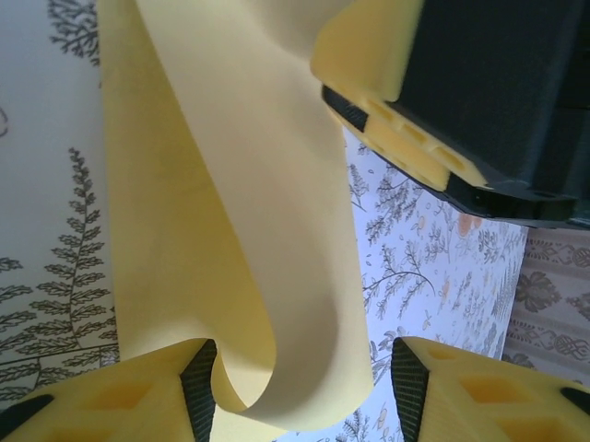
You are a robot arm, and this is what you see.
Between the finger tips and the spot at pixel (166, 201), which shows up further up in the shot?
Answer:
The spot at pixel (166, 201).
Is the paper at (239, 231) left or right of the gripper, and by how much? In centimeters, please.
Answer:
2.1 cm left.
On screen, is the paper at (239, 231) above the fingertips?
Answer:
Yes.
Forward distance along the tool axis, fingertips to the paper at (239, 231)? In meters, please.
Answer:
0.036 m.
